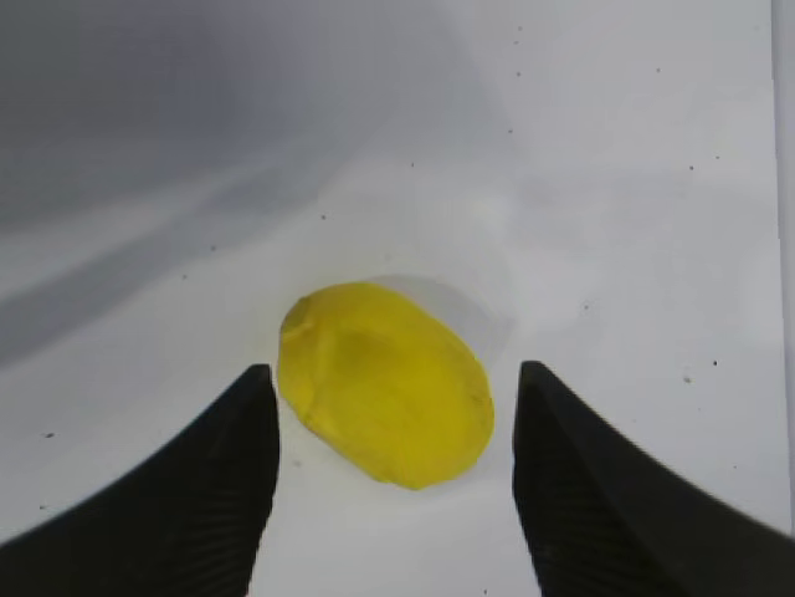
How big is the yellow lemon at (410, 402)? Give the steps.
Physical size ≈ 6.8 cm
Endpoints: (288, 313), (479, 453)
Size in the image = √((479 − 288)² + (453 − 313)²) = 237 px
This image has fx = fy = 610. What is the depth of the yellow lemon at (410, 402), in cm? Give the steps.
Depth = focal length × physical size / size in the image = 610 × 6.8 / 237 = 17.5 cm
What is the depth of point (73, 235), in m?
0.166
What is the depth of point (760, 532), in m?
0.067
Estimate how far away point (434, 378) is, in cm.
16.9
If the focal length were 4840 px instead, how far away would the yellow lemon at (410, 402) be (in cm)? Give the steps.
Depth = focal length × physical size / size in the image = 4840 × 6.8 / 237 = 138.9 cm
